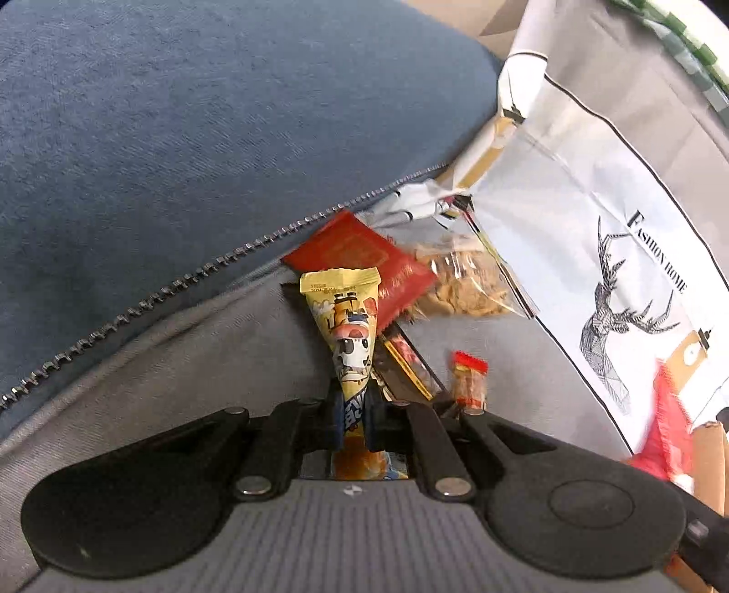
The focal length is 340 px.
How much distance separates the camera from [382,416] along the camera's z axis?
102mm

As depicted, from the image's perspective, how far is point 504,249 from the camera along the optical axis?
1.121ft

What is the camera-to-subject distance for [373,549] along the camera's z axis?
0.044m

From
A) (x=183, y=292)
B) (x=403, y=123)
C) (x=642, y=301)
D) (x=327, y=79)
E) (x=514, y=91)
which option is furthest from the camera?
(x=642, y=301)

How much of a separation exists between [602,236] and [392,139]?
0.309 meters

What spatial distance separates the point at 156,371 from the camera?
5.97 inches

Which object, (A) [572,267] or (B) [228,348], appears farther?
(A) [572,267]

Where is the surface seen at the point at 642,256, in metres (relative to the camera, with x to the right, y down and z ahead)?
(0.362, -0.059, 0.312)

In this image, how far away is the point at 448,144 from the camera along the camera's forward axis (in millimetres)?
256

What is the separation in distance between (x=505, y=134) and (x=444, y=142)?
83mm

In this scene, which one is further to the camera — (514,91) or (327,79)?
(514,91)

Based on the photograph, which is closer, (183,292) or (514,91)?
(183,292)

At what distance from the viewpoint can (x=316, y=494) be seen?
0.058 m

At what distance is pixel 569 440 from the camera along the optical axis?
0.748 feet

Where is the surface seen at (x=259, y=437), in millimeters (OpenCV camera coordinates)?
(-24, 33, 77)

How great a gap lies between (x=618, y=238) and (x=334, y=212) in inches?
13.96

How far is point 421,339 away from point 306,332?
78 millimetres

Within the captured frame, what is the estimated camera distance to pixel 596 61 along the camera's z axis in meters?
0.256

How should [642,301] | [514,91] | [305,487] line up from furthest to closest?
[642,301] > [514,91] > [305,487]

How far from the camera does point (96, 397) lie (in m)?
0.130

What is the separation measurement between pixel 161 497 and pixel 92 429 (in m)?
0.117

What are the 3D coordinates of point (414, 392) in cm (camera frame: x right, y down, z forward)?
(3.6, 5.5, 20.1)

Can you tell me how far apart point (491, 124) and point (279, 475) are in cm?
32.7
